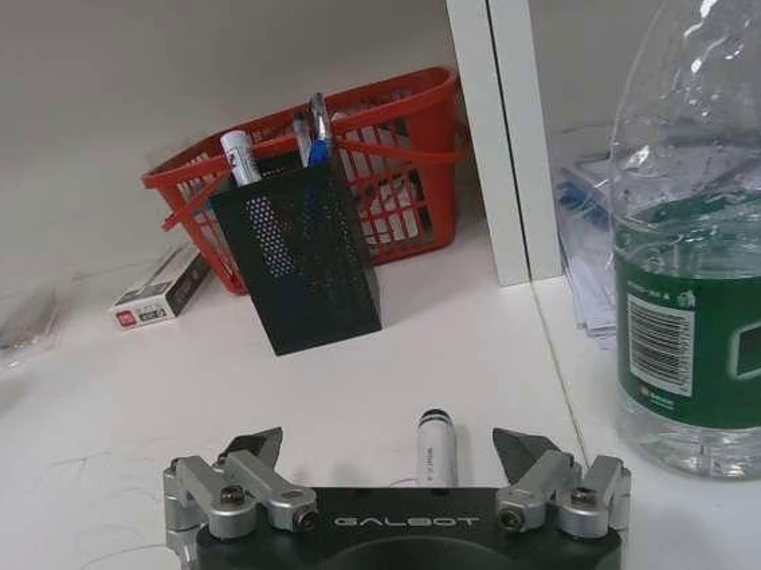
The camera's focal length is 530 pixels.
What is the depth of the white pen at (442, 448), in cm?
21.7
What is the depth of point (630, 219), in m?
0.15
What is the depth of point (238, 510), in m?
0.11
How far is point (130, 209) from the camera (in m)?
0.60
